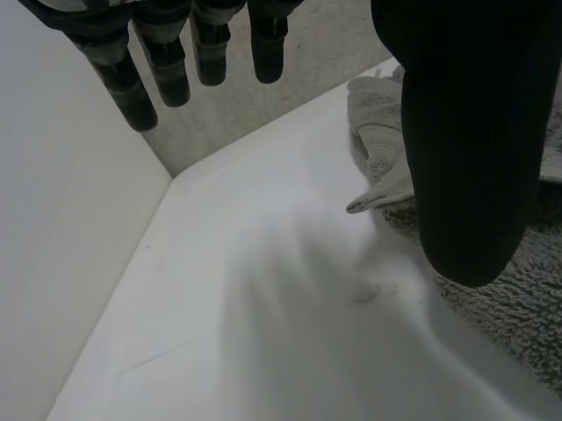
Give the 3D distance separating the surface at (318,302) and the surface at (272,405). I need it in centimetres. Roughly 6.3cm.
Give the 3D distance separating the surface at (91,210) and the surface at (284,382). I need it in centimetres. Roughly 35.6cm.
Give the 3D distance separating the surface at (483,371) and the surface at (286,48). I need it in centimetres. Roughly 64.7cm.
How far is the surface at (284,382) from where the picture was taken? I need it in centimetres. Roughly 17.5cm.
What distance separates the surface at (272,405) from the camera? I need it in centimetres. Roughly 16.9cm.
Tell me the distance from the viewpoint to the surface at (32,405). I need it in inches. Roughly 10.0in.
